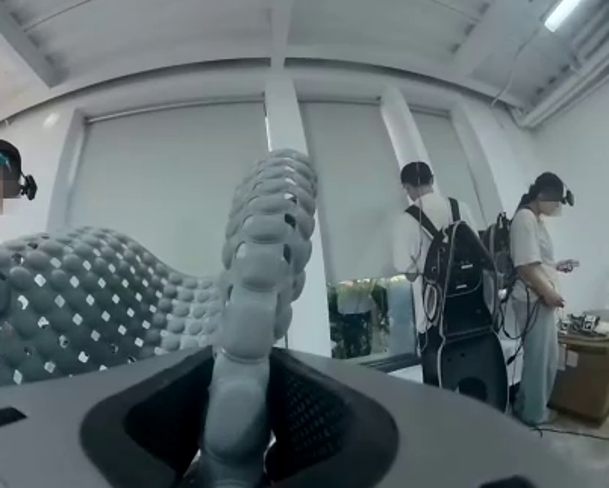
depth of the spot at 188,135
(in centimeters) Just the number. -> 138.2
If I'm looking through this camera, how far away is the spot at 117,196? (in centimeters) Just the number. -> 118.5
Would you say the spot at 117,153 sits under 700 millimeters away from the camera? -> no
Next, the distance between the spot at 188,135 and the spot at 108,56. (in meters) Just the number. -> 0.944
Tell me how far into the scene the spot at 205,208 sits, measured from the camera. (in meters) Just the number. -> 1.328
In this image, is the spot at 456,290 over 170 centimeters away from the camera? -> no
